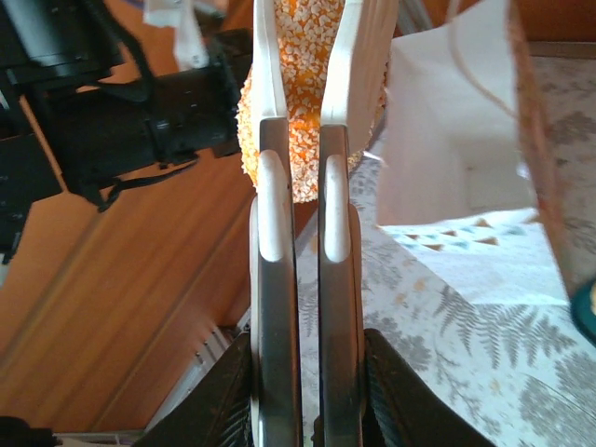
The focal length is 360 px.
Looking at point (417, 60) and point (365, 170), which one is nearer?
point (417, 60)

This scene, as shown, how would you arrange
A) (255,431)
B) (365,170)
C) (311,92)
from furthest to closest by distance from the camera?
1. (365,170)
2. (311,92)
3. (255,431)

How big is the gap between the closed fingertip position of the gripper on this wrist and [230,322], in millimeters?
725

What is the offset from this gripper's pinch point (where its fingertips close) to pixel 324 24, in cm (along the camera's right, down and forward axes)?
(0.6, -10.0, 2.6)

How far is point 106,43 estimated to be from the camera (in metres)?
0.209

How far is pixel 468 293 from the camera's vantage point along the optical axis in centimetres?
44.0

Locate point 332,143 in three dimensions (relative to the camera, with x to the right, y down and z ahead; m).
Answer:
(0.009, -0.023, 0.099)

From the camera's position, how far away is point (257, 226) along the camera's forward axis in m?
0.090

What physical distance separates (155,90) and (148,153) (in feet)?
0.134

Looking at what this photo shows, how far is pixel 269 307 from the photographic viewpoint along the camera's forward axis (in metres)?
0.083

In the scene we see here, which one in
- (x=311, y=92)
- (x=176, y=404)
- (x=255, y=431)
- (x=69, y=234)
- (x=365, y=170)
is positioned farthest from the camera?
(x=176, y=404)

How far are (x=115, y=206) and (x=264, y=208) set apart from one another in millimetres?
517

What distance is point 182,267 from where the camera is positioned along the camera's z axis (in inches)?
25.50

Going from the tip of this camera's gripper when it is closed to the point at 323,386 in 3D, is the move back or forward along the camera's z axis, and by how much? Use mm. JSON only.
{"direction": "back", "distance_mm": 17}

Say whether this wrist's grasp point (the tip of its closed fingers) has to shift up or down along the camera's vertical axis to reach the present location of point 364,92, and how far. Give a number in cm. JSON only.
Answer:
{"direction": "up", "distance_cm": 7.3}

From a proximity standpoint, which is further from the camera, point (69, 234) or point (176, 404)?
point (176, 404)

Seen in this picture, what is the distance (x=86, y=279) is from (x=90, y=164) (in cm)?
40.0

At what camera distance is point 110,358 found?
2.109 ft

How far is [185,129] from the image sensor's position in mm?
247

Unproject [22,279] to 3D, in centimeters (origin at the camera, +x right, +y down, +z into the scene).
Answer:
(-38.5, 7.4, 49.9)

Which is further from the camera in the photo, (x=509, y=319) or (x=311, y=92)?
(x=509, y=319)

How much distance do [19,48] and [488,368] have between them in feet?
1.701

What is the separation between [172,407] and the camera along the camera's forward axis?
0.750 m

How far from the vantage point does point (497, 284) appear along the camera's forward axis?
0.390 m

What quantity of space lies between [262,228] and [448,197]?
16.31 inches

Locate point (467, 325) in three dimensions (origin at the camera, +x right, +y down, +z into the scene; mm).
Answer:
(217, 127, 465)

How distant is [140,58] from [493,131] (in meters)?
0.409
